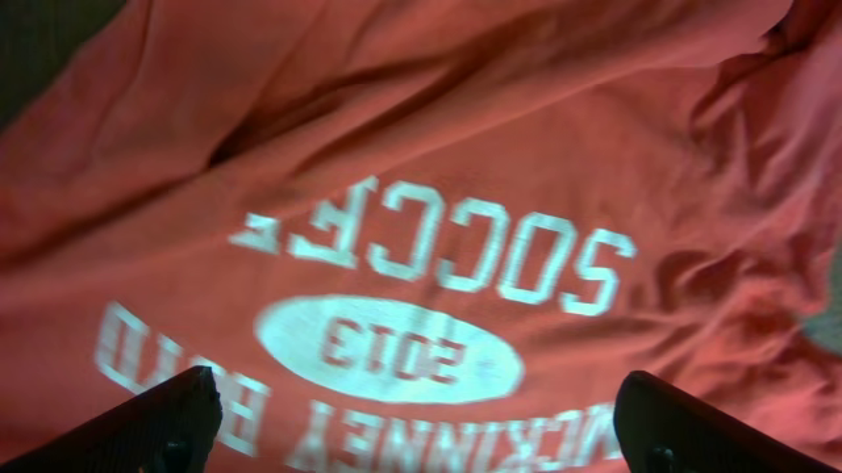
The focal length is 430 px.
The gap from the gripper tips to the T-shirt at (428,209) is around 5.6 inches.
